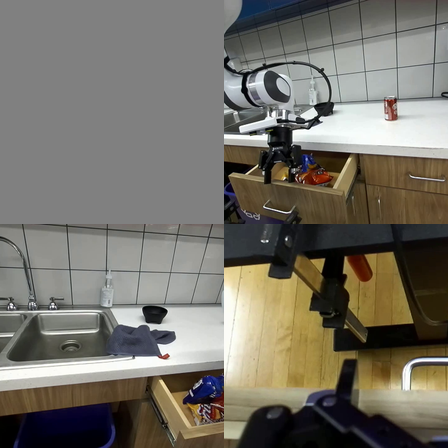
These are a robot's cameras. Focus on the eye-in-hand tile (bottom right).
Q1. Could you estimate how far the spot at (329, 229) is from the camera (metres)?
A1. It's roughly 0.237 m from the lens.

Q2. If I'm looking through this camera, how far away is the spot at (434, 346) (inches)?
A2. It's roughly 34.7 in from the lens.

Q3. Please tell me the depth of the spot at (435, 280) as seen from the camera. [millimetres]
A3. Looks like 444 mm.

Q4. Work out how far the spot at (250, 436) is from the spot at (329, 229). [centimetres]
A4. Around 17.6 cm.

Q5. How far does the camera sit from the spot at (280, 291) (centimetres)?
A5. I'd estimate 111.7 cm.

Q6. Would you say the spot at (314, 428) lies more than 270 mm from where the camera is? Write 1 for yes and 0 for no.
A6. 0

